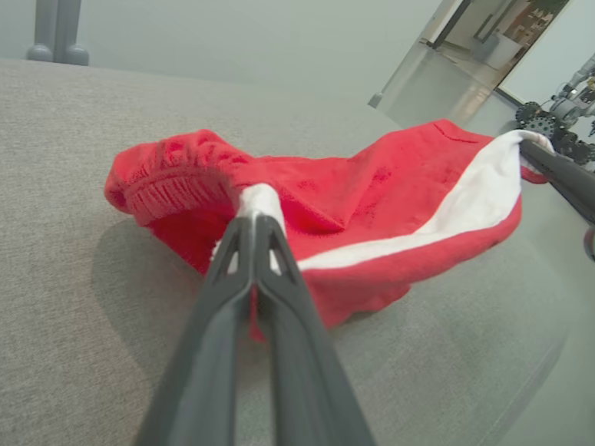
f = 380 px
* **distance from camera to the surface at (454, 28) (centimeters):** 409.0
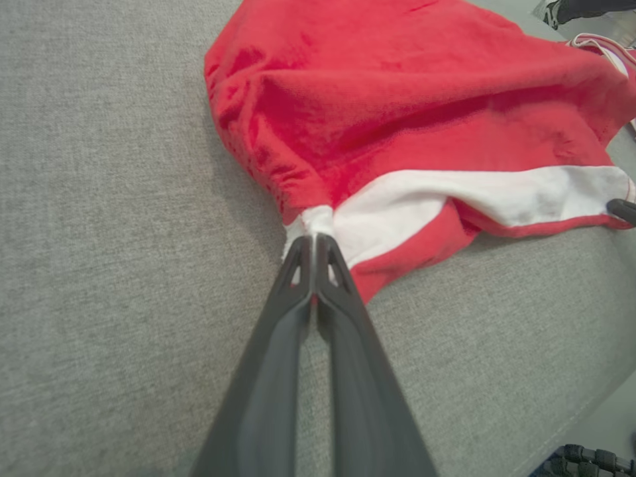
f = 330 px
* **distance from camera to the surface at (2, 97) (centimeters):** 12.0
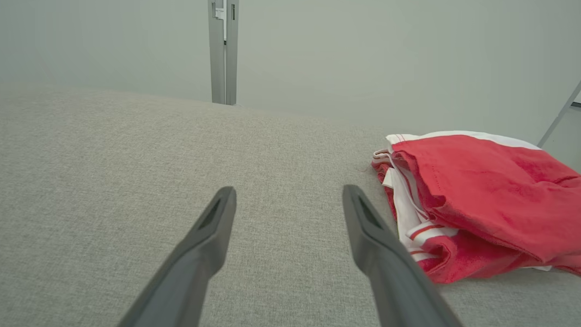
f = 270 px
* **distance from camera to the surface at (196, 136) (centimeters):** 34.9
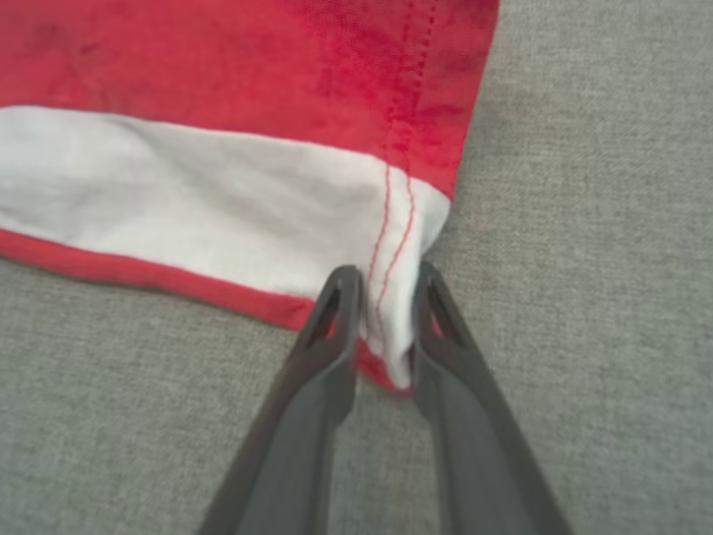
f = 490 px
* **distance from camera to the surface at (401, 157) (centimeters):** 10.2
